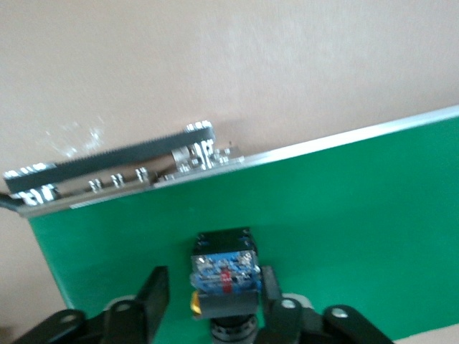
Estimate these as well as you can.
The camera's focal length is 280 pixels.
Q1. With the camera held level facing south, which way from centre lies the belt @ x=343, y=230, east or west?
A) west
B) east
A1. A

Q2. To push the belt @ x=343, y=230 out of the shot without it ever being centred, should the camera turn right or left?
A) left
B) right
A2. A

